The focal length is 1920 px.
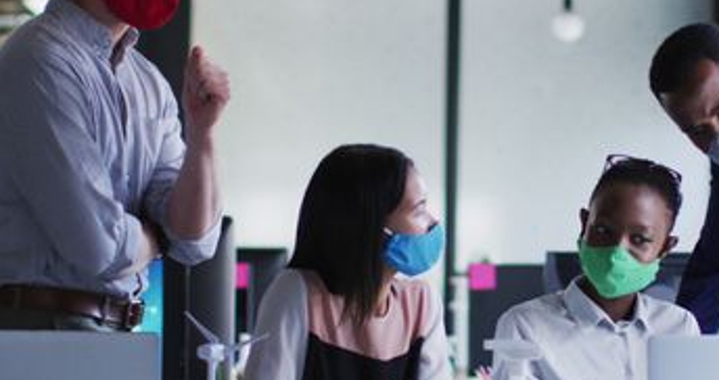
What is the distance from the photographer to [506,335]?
11.3 feet

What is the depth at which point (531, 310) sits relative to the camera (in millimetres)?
3519

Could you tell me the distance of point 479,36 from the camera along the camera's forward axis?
9.17 meters

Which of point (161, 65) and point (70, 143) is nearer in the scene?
point (70, 143)

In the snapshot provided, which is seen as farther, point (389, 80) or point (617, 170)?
point (389, 80)

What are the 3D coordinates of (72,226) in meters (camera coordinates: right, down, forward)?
(-0.42, 0.05, 2.81)

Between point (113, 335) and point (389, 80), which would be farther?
point (389, 80)

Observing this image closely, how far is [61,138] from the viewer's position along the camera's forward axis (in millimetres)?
2862

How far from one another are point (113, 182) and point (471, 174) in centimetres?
617

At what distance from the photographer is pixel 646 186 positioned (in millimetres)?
3421

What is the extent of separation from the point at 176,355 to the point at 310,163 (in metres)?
4.97

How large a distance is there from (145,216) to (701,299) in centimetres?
109

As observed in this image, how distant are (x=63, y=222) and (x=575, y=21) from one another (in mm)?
6025

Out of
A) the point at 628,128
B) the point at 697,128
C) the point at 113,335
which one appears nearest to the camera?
the point at 113,335

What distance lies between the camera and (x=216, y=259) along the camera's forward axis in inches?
168

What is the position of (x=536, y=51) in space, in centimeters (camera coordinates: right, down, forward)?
(84, -66, 914)

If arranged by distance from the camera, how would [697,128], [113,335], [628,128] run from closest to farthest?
[113,335] < [697,128] < [628,128]

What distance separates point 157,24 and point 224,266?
4.30 ft

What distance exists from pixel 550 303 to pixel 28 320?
105 cm

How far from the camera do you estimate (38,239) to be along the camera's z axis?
2.92m

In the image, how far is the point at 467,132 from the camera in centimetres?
915

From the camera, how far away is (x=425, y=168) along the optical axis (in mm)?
9160

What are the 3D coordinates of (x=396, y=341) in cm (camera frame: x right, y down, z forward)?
(6, 26, 325)
